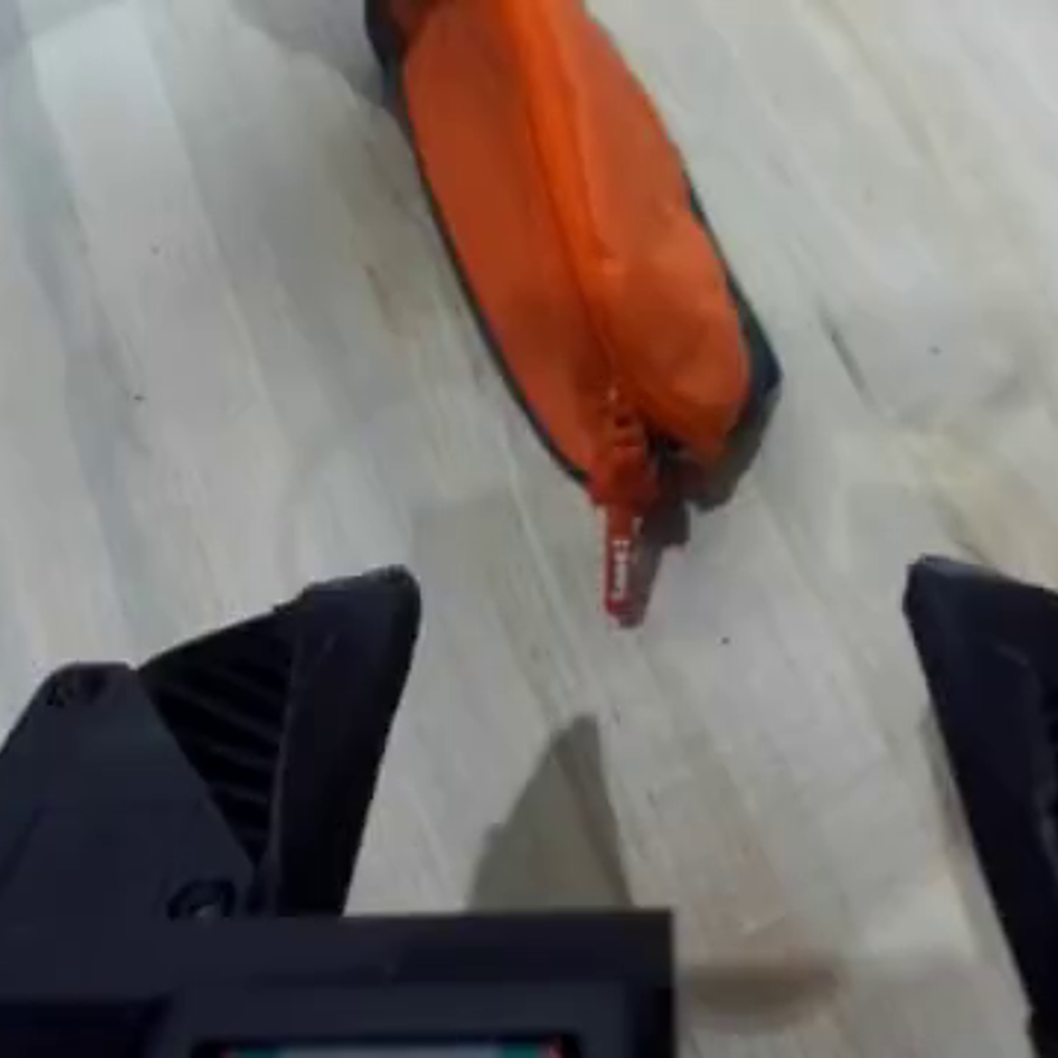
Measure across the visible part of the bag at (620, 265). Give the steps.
Real size ≈ 7.6 cm
Opposite edges: (482, 323), (707, 230)
Size in pixels = √((707 − 482)² + (323 − 230)²) = 243 px
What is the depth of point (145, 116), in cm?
41.2
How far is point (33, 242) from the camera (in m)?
0.400
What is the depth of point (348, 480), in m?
0.357
